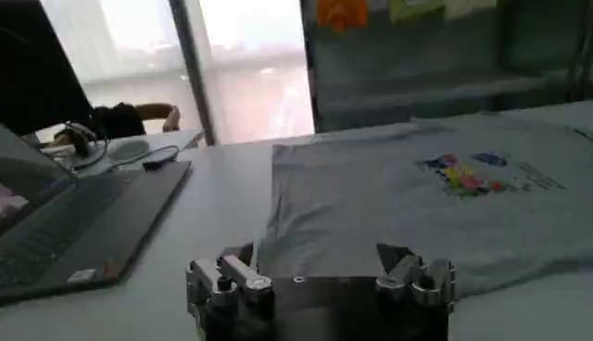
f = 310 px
closest to cam between the surface at x=186, y=218 and the surface at x=255, y=29? the surface at x=186, y=218
Which one is closer up, the surface at x=397, y=119 or the surface at x=389, y=192? the surface at x=389, y=192
Check whether the distance from the camera to the surface at x=406, y=222 is below 70 centimeters. Return a boolean. true
What's the camera's distance to the surface at x=449, y=82? 133 centimeters
What is the direct line distance between the surface at x=255, y=29 and the surface at x=186, y=218? 149 centimeters
What depth does the camera see the surface at x=364, y=150 at? 62 centimeters
How far is the surface at x=406, y=222 from the surface at x=397, y=119? 134 centimeters
